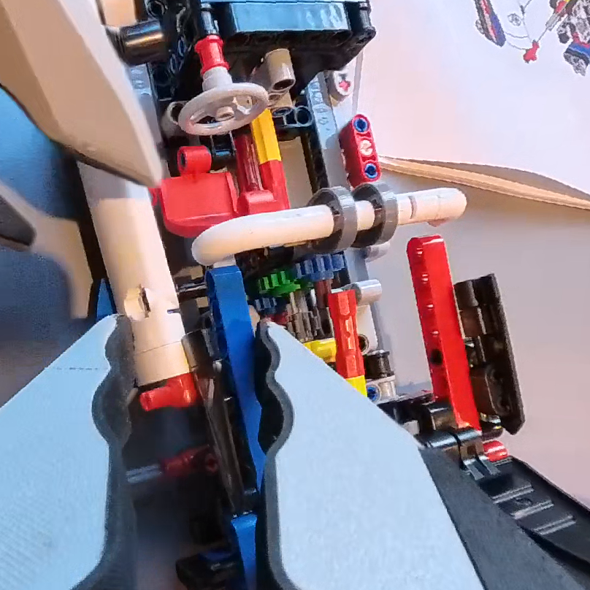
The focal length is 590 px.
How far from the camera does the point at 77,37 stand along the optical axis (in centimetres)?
10.5

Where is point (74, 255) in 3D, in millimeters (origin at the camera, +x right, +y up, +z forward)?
(-71, 12, 181)

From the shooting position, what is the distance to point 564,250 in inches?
10.99

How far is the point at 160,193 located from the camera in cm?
15.6

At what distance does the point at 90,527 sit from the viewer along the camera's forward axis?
0.072m

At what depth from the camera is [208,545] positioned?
0.177 m

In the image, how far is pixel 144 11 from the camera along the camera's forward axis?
0.174 m

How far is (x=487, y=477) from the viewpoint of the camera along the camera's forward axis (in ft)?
0.538

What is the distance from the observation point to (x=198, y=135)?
16.9 cm

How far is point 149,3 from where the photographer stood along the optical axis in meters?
0.174
